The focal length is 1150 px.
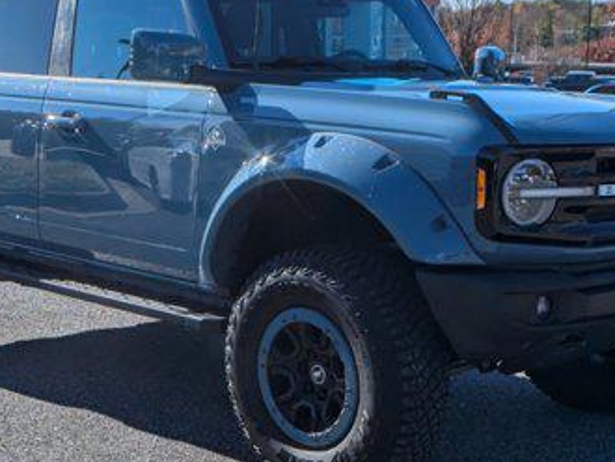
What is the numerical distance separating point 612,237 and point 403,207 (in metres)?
0.77

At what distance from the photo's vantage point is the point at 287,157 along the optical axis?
430 cm

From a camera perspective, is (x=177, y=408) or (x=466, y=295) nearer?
(x=466, y=295)

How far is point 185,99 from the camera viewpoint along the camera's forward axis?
4.76 meters

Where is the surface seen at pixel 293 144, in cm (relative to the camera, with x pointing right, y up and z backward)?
(-5, 33, -432)

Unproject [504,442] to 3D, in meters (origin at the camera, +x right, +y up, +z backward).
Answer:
(0.87, -0.93, -5.08)

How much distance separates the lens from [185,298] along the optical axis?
4944mm

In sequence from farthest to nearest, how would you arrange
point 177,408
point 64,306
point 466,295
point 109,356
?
point 64,306 → point 109,356 → point 177,408 → point 466,295

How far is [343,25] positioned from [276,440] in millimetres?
2040

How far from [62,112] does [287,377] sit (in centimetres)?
175

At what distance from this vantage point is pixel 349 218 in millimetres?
4477

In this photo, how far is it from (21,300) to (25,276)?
2.25 metres

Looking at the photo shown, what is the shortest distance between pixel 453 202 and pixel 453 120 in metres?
0.29

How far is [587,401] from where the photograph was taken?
18.0 feet

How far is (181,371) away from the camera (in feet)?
20.0

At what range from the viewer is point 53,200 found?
539 cm

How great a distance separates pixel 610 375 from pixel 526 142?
6.32 ft

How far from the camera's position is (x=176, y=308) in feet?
16.2

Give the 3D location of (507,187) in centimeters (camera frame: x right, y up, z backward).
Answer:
(67, 15, -384)

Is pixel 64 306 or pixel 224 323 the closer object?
pixel 224 323

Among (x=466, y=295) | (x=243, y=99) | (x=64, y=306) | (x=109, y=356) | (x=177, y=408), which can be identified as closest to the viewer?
(x=466, y=295)

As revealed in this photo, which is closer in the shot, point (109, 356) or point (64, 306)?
point (109, 356)

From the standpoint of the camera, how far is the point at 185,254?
477 centimetres
